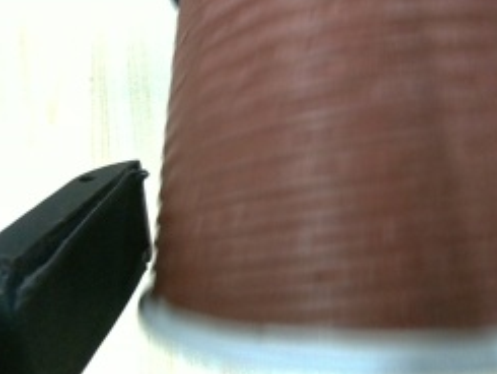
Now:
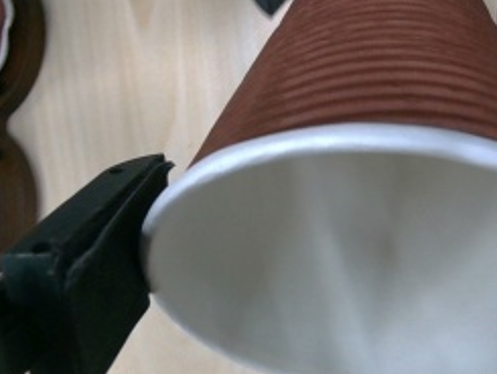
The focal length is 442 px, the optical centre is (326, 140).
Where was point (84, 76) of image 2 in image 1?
out of view
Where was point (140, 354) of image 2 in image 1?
hidden
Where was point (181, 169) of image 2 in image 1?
[81, 106]
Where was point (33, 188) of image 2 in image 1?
out of view
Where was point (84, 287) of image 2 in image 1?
on the gripper
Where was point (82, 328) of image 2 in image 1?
on the gripper
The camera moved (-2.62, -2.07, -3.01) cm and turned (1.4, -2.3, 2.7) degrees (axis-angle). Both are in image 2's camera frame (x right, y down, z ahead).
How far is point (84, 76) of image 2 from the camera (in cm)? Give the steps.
In image 1: out of view, so can't triangulate
Depth ≈ 25.1 cm
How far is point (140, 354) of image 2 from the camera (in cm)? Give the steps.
In image 1: hidden, so can't triangulate
Depth ≈ 22.9 cm
